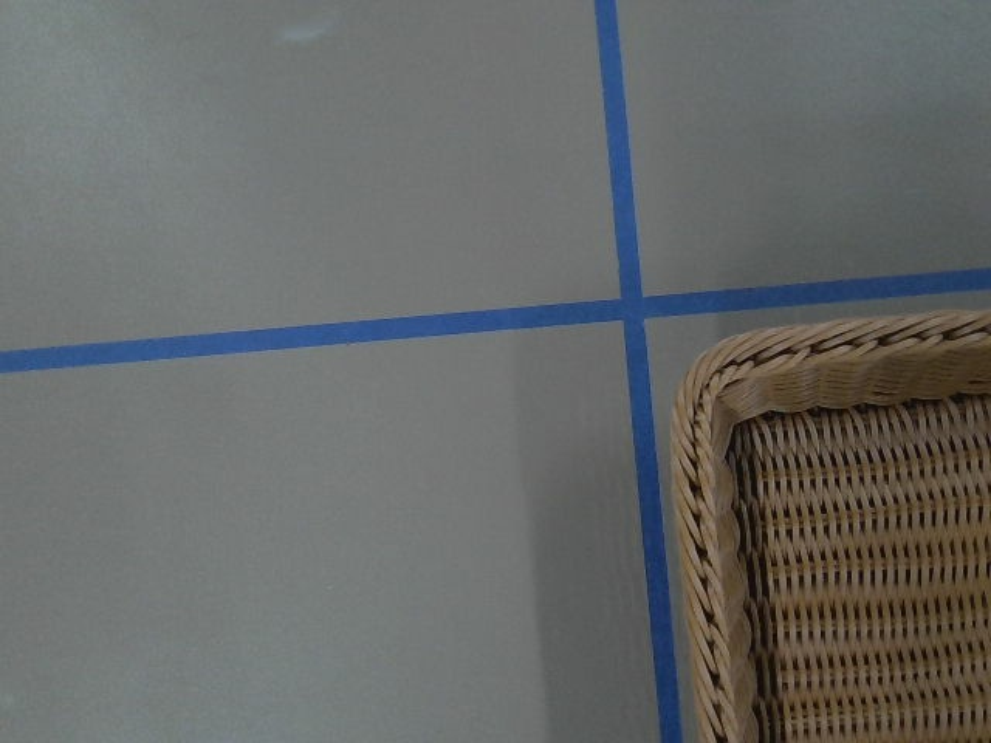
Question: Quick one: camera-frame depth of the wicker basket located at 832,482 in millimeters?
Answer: about 312mm

